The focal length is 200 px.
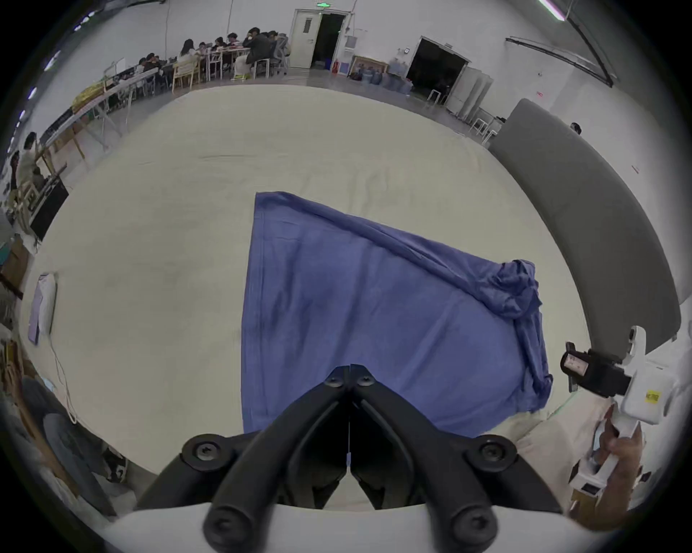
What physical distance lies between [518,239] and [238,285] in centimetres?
70.1

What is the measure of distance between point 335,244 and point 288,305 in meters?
0.111

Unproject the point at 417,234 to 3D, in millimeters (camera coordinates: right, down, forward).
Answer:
(127, -75, 344)

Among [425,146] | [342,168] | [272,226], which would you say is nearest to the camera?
[272,226]

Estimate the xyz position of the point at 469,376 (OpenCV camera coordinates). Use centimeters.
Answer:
(17.8, 14.4, 24.0)

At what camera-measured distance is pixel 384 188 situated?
389 mm

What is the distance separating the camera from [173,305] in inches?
7.60

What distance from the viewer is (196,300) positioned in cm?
20.6

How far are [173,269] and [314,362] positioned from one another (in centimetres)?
22.3

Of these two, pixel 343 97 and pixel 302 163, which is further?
pixel 343 97

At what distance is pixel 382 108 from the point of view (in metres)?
0.769

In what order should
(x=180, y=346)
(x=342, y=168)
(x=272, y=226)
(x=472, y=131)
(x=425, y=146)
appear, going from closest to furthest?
(x=180, y=346)
(x=272, y=226)
(x=342, y=168)
(x=425, y=146)
(x=472, y=131)

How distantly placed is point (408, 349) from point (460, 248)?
0.782ft

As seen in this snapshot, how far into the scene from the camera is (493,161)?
864 millimetres

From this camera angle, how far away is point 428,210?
1.288ft

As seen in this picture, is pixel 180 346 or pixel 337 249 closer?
pixel 180 346

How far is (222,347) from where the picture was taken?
0.191m

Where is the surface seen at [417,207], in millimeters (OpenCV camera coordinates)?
(145, -141, 386)

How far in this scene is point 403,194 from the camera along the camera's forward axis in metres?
0.397

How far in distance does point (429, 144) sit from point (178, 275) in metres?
0.843

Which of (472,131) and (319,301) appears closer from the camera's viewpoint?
(319,301)

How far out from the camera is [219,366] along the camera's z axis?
7.12 inches

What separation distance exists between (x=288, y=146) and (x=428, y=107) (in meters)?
5.859
